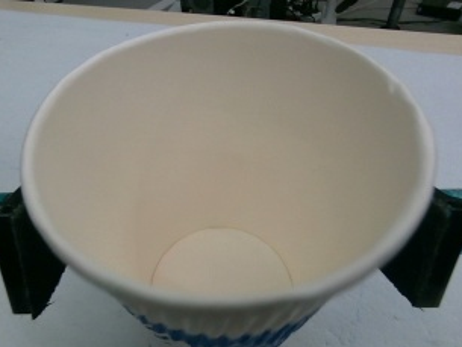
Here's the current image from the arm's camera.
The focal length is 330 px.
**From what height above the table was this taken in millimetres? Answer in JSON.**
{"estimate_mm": 130}

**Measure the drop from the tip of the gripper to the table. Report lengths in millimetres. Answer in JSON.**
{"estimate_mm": 43}

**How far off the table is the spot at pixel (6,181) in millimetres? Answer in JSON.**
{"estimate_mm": 0}

